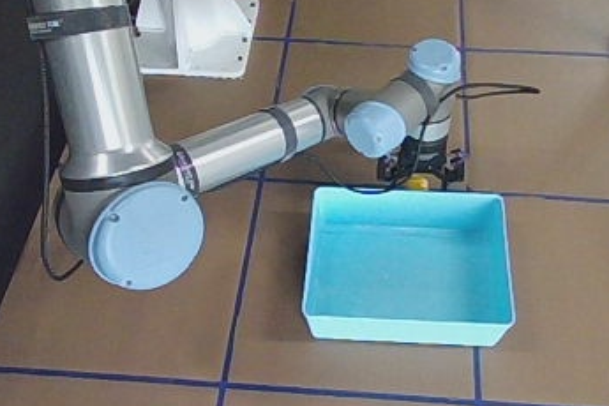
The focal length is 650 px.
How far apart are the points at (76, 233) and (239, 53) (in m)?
0.837
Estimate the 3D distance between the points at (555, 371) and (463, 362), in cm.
14.5
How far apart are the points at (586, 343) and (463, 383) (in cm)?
22.0
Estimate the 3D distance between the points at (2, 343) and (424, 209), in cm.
73.7
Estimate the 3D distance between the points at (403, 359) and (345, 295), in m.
0.145
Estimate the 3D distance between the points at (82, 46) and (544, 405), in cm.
81.8
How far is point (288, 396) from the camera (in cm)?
101.1
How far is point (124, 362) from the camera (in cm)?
104.3
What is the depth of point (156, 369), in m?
1.038
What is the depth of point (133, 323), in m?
1.085
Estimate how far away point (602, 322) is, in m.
1.085
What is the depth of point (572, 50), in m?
1.466
